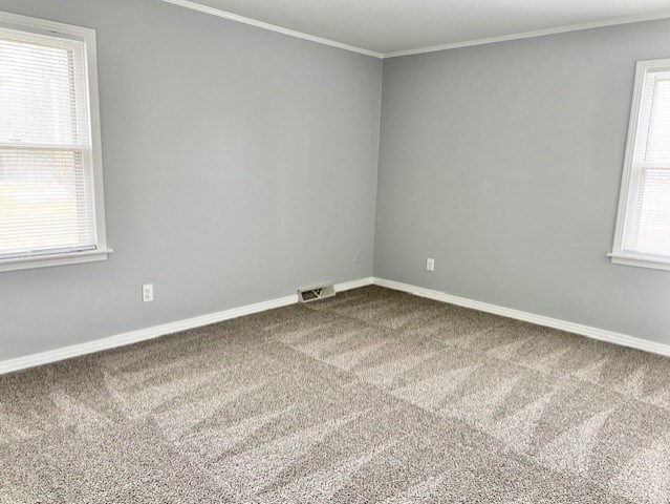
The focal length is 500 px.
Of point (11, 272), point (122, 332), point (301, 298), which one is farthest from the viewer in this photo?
point (301, 298)

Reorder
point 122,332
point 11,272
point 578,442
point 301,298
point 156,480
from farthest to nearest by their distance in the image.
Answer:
point 301,298, point 122,332, point 11,272, point 578,442, point 156,480

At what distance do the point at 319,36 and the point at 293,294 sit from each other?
225 cm

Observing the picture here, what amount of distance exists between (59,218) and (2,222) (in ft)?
0.97

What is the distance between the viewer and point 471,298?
4.60 metres

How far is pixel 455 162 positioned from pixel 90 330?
325 cm

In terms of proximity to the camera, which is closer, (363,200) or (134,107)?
(134,107)

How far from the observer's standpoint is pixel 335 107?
4.63 metres

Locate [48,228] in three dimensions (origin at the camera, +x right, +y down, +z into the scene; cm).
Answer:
(-174, -14, 305)

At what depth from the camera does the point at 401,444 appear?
7.83ft

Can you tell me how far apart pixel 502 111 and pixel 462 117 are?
368 millimetres

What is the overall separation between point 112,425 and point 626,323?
351 centimetres

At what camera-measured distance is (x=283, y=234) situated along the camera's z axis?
4407 mm

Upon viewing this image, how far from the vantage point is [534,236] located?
4139mm

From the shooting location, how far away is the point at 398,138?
4928 millimetres

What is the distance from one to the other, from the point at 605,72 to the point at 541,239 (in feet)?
4.29

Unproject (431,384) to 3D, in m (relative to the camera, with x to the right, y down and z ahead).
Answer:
(0.58, 0.80, 3.04)

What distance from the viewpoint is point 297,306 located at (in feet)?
14.8

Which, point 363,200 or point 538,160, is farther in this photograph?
point 363,200

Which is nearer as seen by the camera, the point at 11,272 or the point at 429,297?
the point at 11,272

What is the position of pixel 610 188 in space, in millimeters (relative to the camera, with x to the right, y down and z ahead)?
(2028, -467, 3697)

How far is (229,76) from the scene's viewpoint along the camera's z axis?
378 cm

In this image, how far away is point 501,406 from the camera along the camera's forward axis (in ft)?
9.12
